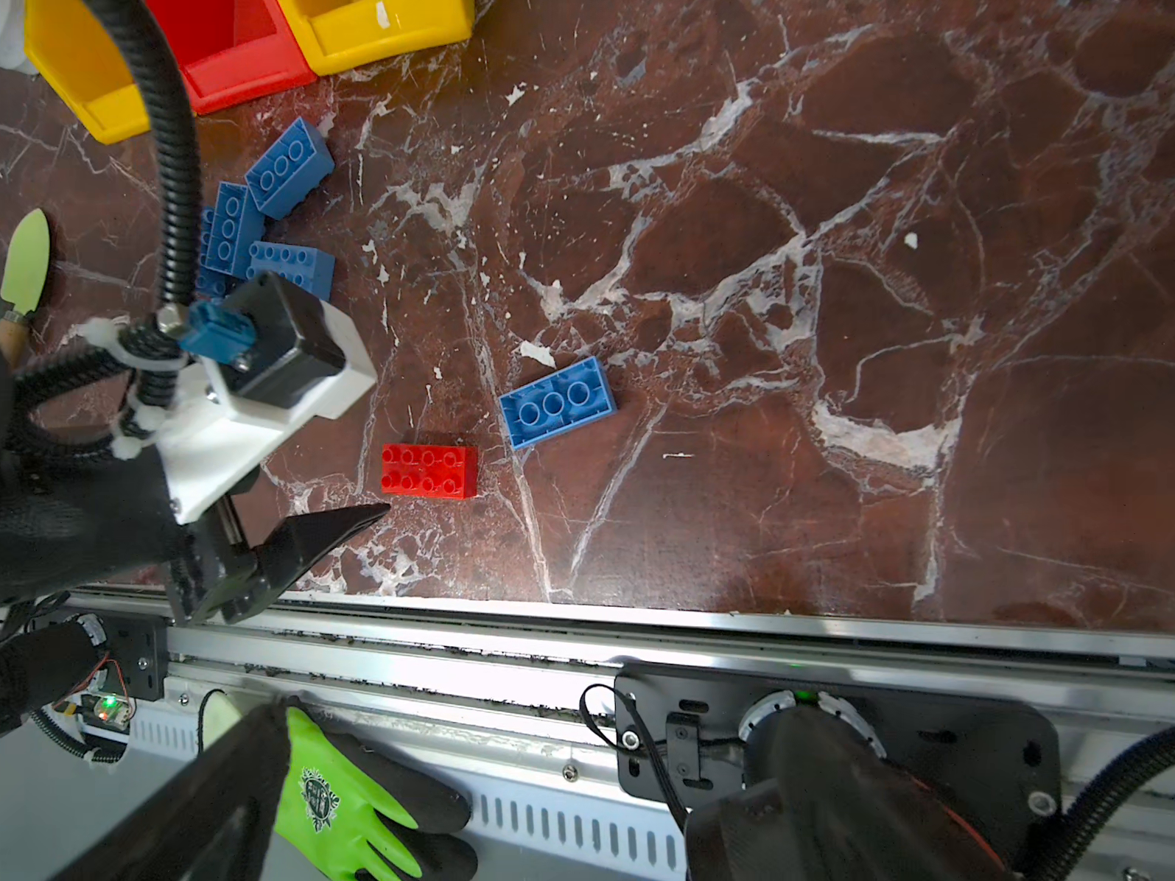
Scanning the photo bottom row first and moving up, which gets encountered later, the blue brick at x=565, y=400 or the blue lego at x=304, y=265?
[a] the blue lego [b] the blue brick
a
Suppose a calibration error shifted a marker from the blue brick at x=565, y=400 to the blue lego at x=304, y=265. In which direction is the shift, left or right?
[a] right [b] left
b
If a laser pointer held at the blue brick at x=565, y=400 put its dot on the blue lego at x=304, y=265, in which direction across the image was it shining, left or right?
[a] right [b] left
b
